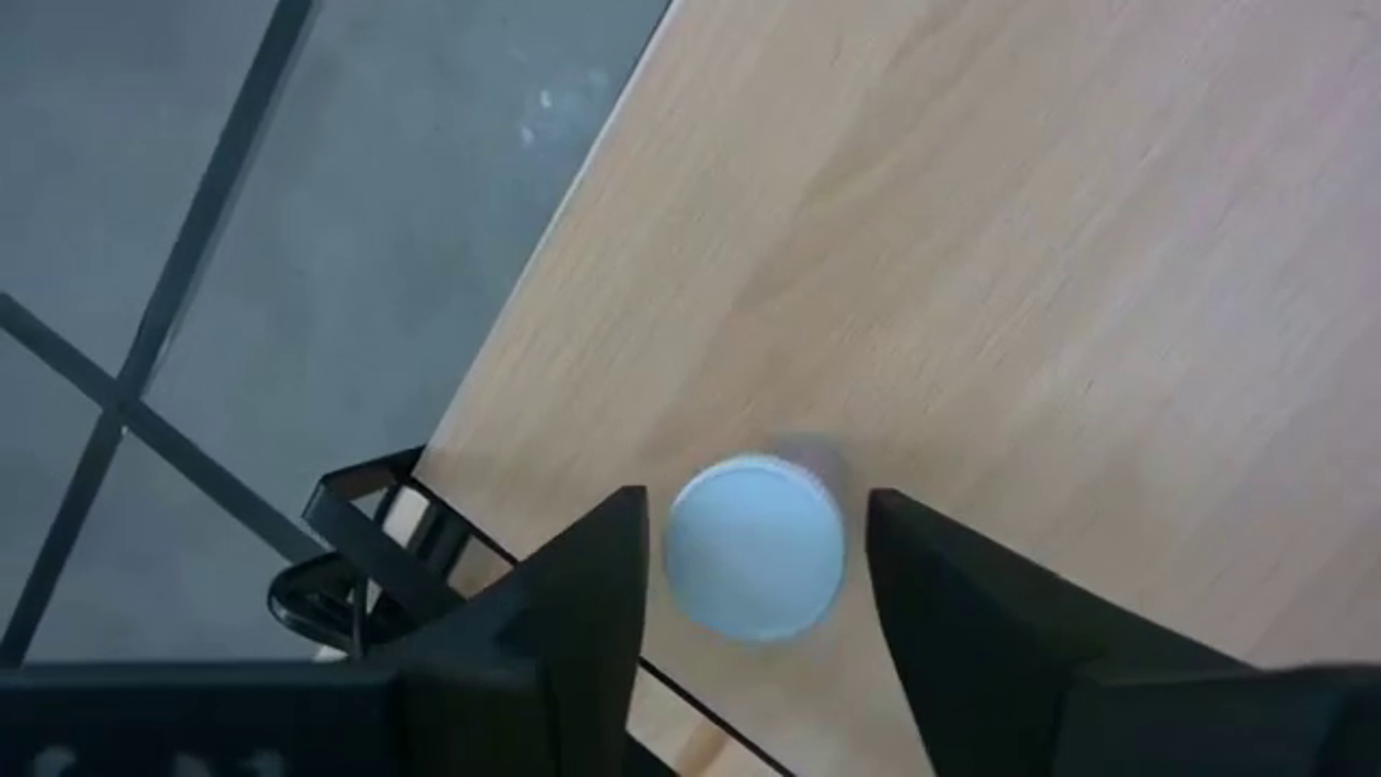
width of the pale cap (cm) = 2.5
lens-to-pale cap distance (cm) = 9.6
